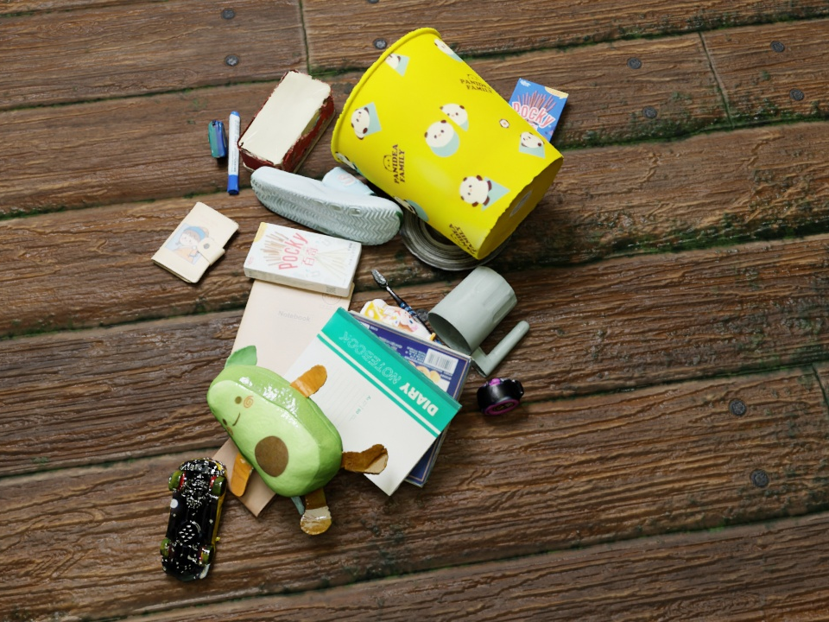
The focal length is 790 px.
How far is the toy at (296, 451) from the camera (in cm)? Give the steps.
Edge pixels: (246, 345), (380, 473)
Real size across the view ≈ 23.3 cm
Size in the image = √((380 - 246)² + (473 - 345)²) = 185 px
Depth = focal length × real size / size in the image = 790 × 23.3 / 185 = 99.5 cm
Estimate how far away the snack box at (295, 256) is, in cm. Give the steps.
Edge pixels: (249, 248), (355, 271)
Real size across the view ≈ 15.9 cm
Size in the image = √((355 - 249)² + (271 - 248)²) = 108 px
Depth = focal length × real size / size in the image = 790 × 15.9 / 108 = 116.3 cm
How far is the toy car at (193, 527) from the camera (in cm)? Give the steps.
Edge pixels: (202, 458), (180, 580)
Real size across the view ≈ 16.0 cm
Size in the image = √((202 - 180)² + (580 - 458)²) = 124 px
Depth = focal length × real size / size in the image = 790 × 16.0 / 124 = 101.9 cm
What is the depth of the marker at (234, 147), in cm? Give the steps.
Edge pixels: (233, 111), (233, 194)
Real size across the view ≈ 13.2 cm
Size in the image = 194 - 111 = 83 px
Depth = focal length × real size / size in the image = 790 × 13.2 / 83 = 125.6 cm
